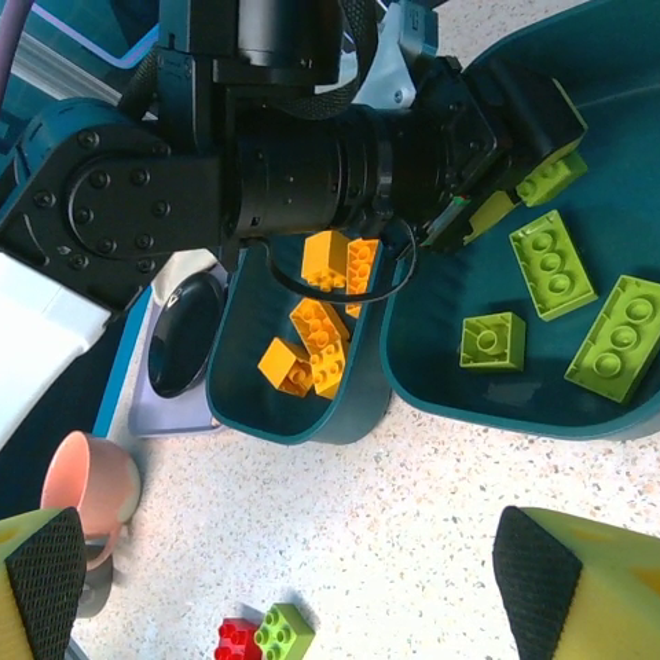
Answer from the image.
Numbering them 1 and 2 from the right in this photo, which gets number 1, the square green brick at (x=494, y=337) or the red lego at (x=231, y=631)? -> the square green brick
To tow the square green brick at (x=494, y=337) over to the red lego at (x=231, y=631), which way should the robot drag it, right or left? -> left
